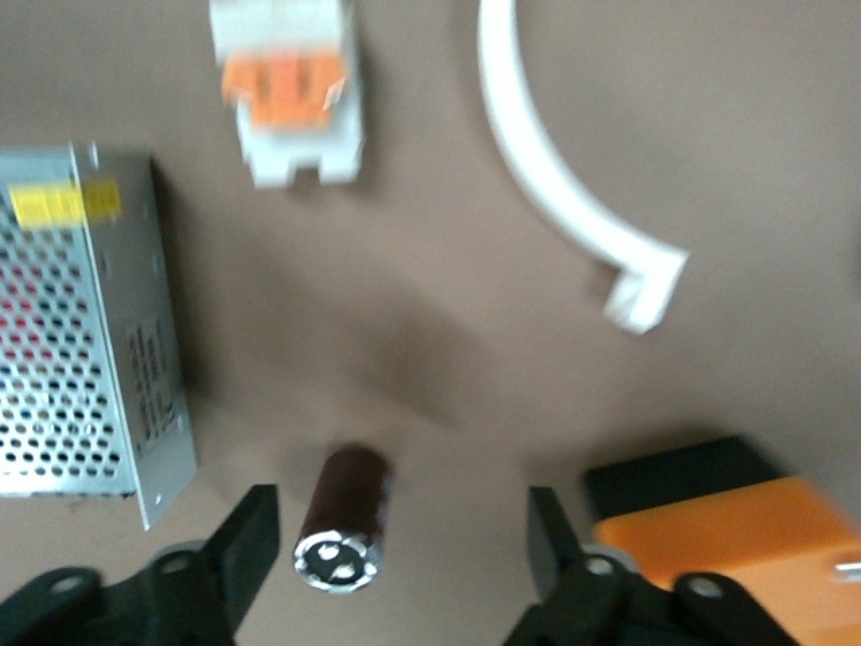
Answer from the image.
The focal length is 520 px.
Please state the horizontal and vertical adjustment that aligns the gripper's axis with the capacitor located at (343, 518). Tell me briefly.
Answer: Just 1.9 cm left and 0.2 cm up.
How far left/right must the TCP travel to sit in line with the orange box located at (733, 518)? Answer in a sentence.
Answer: My estimate is 11.0 cm right.
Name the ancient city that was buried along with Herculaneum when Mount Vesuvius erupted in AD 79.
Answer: Pompeii
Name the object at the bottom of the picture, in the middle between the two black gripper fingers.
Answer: A dark cylindrical capacitor
how much sideways and how much vertical for the gripper to target the metal box located at (81, 323)
Answer in a sentence.
Answer: Jog 9.7 cm left and 6.4 cm up.
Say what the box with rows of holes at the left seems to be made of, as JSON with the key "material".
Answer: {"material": "metal"}
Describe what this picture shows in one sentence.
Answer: A robot gripper's black fingers reach over a brownish surface holding a perforated box, a dark cylinder with two terminals, a white and orange part, a curved white strip and an orange and black object.
How far is it, along the gripper's heading, from the fingertips to the orange box located at (733, 518)? Tell me briefly.
Answer: 0.8 cm or so.
